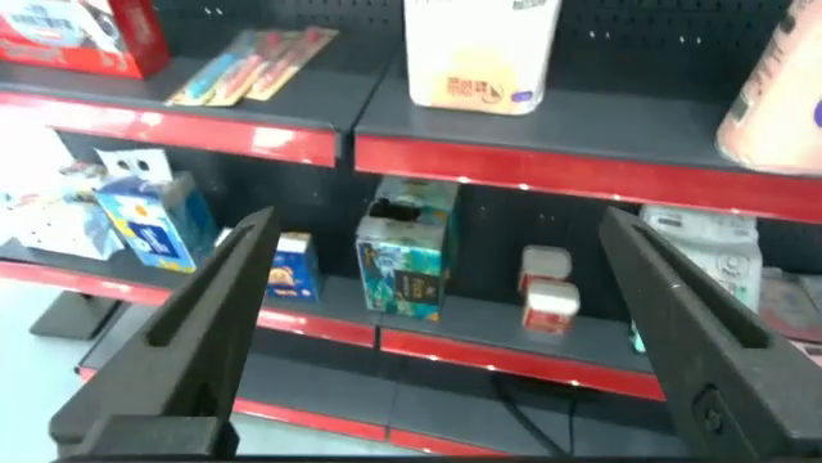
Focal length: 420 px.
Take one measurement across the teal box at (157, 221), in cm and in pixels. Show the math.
True size: about 16.1 cm
Endpoints: (128, 242), (198, 193)
Size in the image = sqrt((198 - 128)^2 + (242 - 193)^2) = 85 px
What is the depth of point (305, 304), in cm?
76.2
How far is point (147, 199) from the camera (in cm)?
68.2
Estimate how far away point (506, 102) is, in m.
0.478
